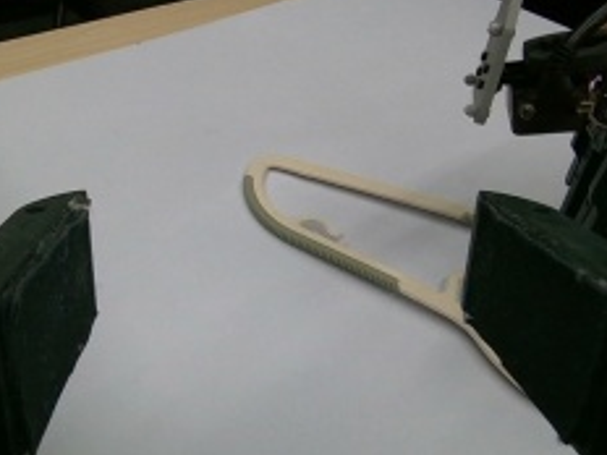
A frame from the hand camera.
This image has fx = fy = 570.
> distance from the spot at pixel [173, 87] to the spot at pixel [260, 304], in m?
Looks like 0.221m.
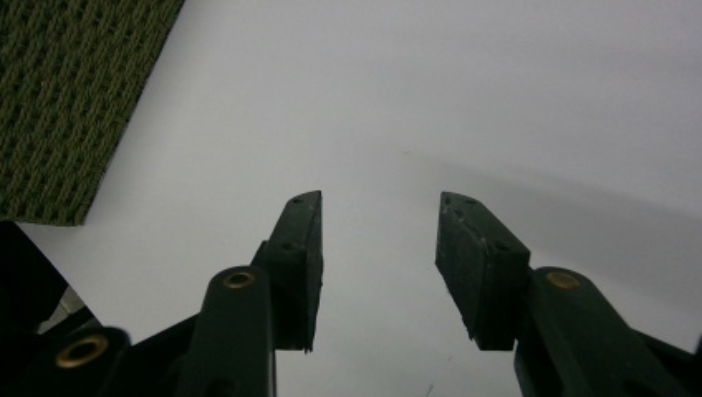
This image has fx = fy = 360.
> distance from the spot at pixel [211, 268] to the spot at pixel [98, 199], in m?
Looks like 0.182m.
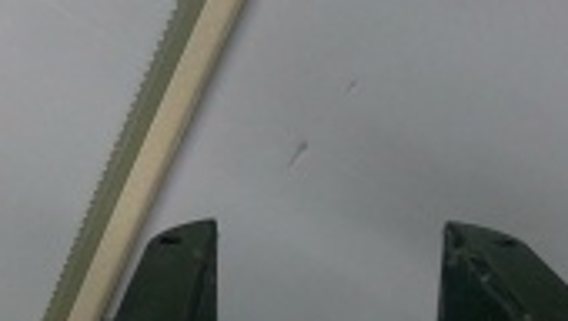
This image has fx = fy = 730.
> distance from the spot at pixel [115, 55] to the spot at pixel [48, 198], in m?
Looks like 0.038m.
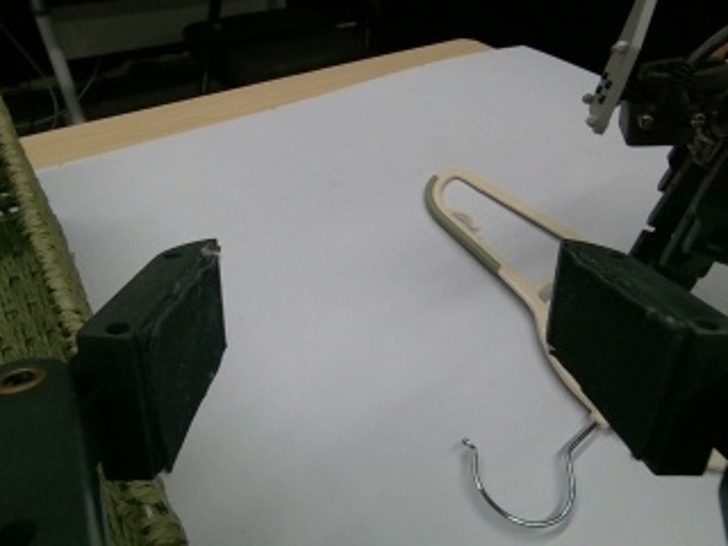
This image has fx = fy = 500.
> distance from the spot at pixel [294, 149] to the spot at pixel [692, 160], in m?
Looks like 0.302m.
